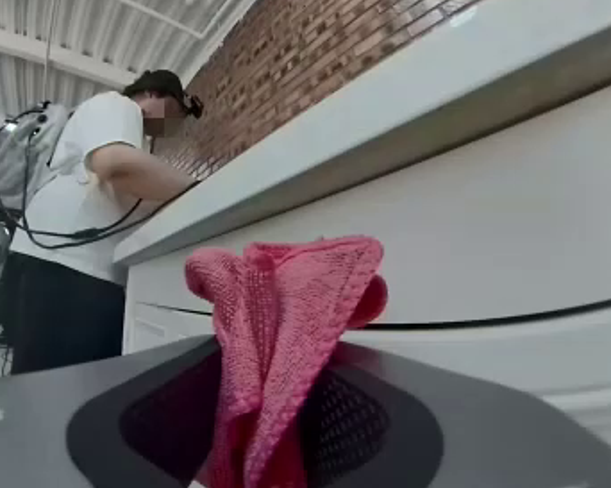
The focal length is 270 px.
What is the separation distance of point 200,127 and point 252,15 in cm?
85.0

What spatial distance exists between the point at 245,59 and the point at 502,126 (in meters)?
1.653

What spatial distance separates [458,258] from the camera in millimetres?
140

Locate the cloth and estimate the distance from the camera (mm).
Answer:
(283, 354), 86 mm

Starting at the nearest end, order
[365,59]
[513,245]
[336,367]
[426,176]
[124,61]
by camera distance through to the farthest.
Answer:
1. [336,367]
2. [513,245]
3. [426,176]
4. [365,59]
5. [124,61]

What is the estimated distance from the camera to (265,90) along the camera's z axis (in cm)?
114.6

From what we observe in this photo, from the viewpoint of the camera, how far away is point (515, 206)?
12.1 centimetres

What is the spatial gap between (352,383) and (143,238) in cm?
46.5

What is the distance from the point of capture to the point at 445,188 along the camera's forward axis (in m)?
0.146

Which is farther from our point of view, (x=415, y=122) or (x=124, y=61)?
(x=124, y=61)

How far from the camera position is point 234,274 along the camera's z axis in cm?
9.8

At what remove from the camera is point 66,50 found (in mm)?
1748

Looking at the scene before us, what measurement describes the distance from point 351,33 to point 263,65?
22.39 inches

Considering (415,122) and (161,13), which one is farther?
(161,13)

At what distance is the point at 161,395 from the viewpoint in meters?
0.063

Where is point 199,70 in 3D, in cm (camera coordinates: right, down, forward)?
(-89.4, -149.8, 192.1)

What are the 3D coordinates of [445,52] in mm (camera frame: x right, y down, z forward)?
(73, -91, 109)

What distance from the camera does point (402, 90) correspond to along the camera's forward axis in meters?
0.126
